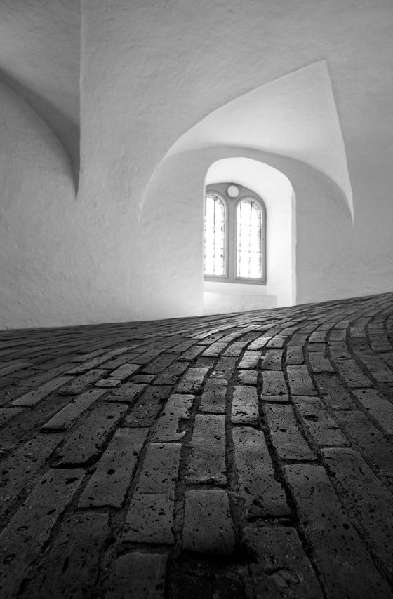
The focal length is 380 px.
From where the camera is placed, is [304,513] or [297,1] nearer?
[304,513]

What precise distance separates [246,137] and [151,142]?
7.72 ft

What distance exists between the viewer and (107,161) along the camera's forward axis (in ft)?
20.7

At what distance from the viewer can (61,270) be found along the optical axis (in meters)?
6.12

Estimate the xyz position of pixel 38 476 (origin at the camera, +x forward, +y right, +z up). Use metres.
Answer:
(1.15, -0.48, -0.54)

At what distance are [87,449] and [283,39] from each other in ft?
20.4

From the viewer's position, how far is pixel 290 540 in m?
0.91

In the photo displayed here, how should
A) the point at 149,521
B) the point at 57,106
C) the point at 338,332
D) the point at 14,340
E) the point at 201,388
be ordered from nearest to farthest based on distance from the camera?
the point at 149,521 < the point at 201,388 < the point at 338,332 < the point at 14,340 < the point at 57,106

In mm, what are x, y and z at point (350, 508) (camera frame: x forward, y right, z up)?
(1018, 413, -559)

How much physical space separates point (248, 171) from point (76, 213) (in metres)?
4.39

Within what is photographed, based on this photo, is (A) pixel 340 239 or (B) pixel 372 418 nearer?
(B) pixel 372 418

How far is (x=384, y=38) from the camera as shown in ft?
18.7

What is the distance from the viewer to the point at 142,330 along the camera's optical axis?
4016 millimetres

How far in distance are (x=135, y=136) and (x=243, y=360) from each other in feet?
16.9

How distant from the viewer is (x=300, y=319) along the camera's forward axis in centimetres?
375

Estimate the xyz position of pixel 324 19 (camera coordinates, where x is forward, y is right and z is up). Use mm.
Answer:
(5266, 1775, 3886)

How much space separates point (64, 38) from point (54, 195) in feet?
7.09

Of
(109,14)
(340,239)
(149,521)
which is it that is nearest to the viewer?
(149,521)

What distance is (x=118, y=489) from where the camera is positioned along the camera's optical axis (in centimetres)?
109

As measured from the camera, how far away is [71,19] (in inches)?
174

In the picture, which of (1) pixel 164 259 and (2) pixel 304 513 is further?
(1) pixel 164 259

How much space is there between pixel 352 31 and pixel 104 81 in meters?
3.69

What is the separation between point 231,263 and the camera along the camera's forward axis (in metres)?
9.14
